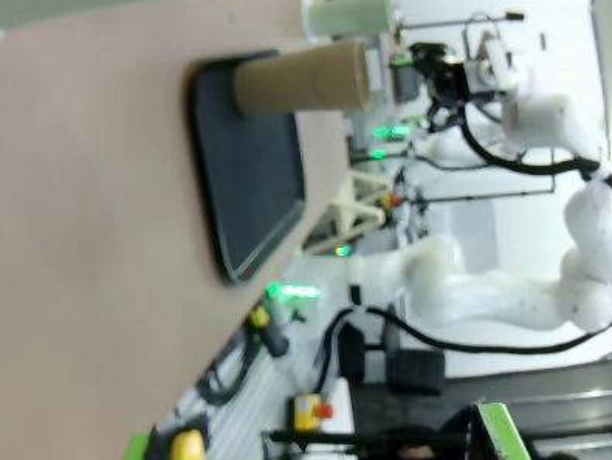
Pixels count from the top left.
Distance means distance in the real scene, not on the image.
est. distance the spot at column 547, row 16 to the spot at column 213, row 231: 354 cm
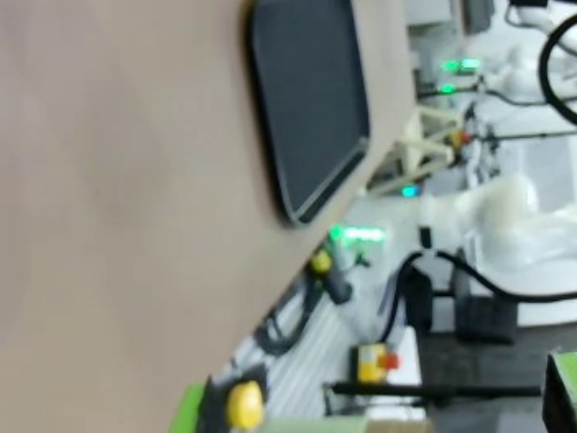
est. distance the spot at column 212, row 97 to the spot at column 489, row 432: 344 cm
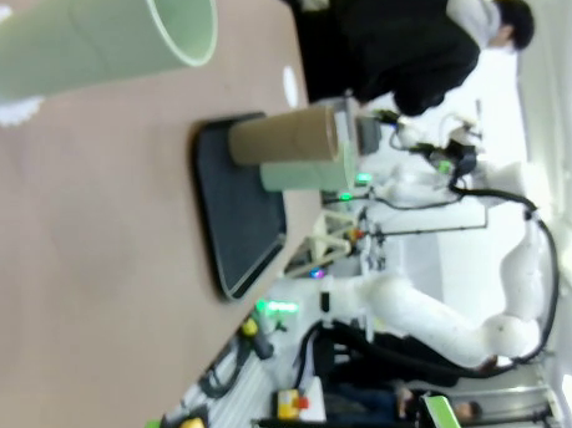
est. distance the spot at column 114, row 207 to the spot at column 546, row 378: 462 cm
